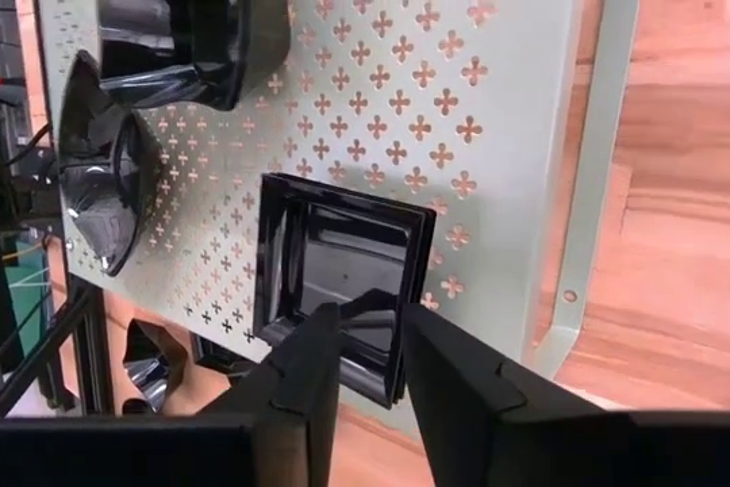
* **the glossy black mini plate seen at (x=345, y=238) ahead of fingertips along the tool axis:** 0.037m.
